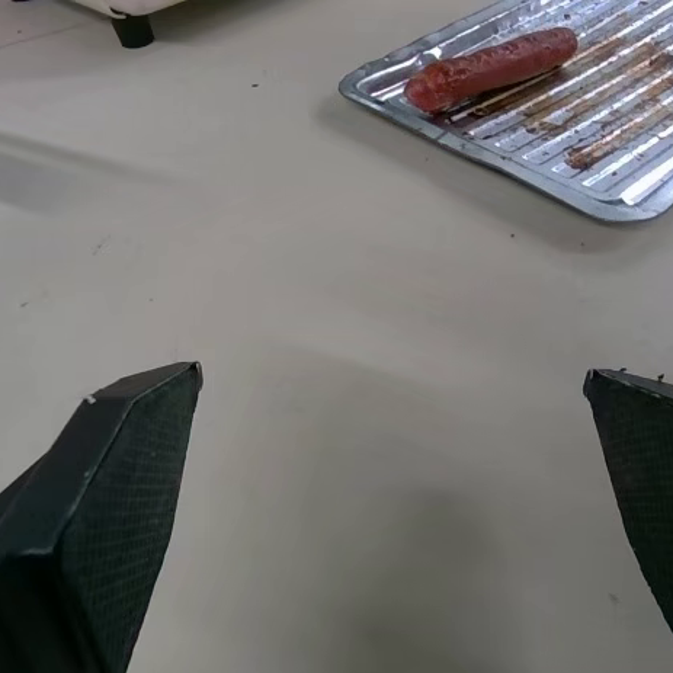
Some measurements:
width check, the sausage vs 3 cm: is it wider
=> No
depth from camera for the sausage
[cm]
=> 22.7 cm
